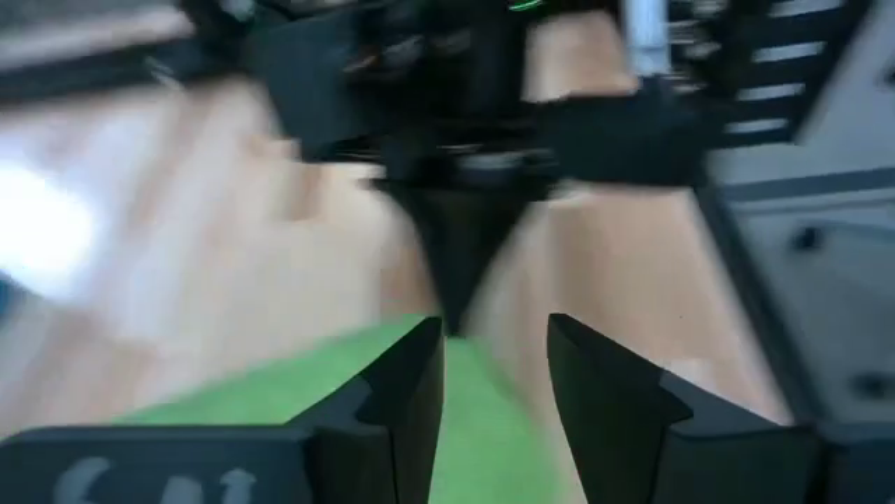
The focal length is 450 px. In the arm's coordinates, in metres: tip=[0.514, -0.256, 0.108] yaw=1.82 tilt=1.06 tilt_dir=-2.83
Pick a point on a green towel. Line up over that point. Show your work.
Green towel: at (495, 469)
Spot straight below the gripper: (506, 465)
Error right in the image: about -0.004 m
Error up in the image: about -0.001 m
Image right, in the arm's axes = (cos(yaw), sin(yaw)) = (cos(1.82), sin(1.82)) = (-0.247, 0.969)
Image up, in the arm's axes = (-sin(yaw), cos(yaw)) = (-0.969, -0.247)
Move = error right * image right + error up * image up = -0.004 * (-0.247, 0.969) + (-0.001) * (-0.969, -0.247) = (0.002, -0.004) m
Goal = tip + move = (0.514, -0.256) + (0.002, -0.004) = (0.516, -0.260) m
Distance to move = sqrt(0.002^2 + (-0.004)^2) = 0.004 m
Lined up before the move (within 0.02 m)? 0.004 < 0.02, so yes
